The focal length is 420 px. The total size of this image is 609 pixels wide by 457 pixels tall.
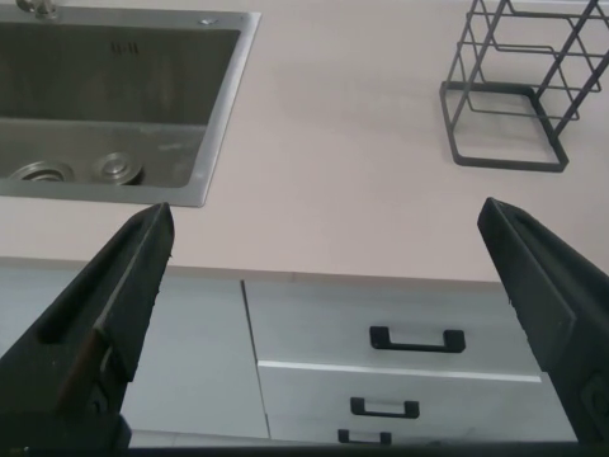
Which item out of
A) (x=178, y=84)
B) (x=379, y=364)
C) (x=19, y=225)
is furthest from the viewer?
(x=178, y=84)

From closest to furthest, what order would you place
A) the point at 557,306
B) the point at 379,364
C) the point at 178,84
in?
the point at 557,306 < the point at 379,364 < the point at 178,84

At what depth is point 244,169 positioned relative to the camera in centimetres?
43.9

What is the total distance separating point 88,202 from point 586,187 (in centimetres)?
51.7

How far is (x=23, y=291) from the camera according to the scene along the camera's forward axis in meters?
0.42

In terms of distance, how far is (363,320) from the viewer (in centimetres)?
44.7

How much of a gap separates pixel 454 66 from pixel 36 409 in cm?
64.2

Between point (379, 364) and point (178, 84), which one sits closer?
point (379, 364)

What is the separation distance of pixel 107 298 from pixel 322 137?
0.41 meters

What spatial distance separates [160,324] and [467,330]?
346 millimetres

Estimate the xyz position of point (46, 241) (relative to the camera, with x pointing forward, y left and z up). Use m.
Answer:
(0.372, 0.235, -0.012)

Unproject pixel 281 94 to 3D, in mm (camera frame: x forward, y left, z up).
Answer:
(536, 30, 172)

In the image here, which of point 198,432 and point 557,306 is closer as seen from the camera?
point 557,306

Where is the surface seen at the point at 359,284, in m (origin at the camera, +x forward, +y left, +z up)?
(0.362, -0.048, -0.049)

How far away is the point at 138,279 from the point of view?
0.10 meters

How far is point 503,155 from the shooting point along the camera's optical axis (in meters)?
0.47

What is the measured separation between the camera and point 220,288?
39.6 centimetres

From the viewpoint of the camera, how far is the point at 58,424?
0.214 ft

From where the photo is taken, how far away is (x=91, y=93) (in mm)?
730

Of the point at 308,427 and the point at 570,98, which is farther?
the point at 308,427

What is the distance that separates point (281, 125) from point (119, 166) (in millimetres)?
338

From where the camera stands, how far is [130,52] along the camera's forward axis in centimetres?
68.1

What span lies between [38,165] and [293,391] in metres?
0.56
